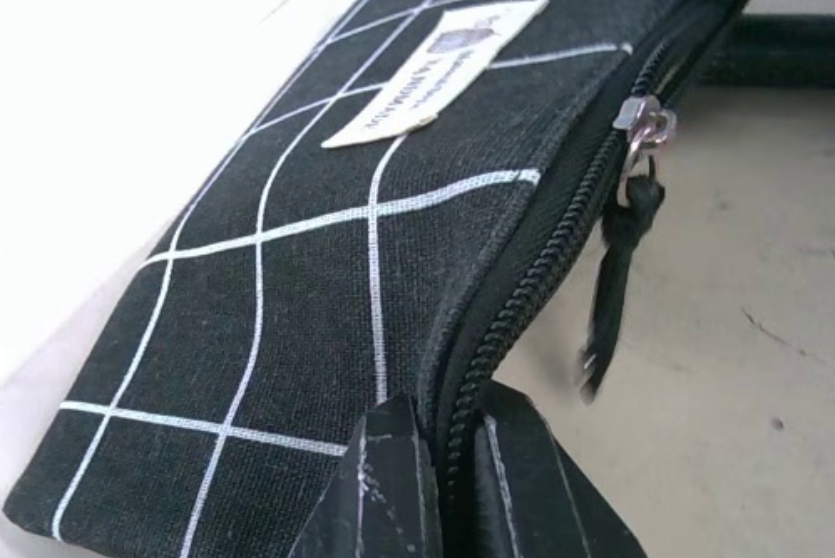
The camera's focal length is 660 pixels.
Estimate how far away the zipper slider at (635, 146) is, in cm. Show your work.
True size: about 1.6 cm
Endpoints: (618, 185), (657, 100)
Apparent size = sqrt((657 - 618)^2 + (185 - 100)^2) = 94 px
Depth = focal length * true size / apparent size = 660 * 1.6 / 94 = 11.2 cm
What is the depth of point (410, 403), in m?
0.084
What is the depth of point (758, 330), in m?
0.149
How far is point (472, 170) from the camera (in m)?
0.112
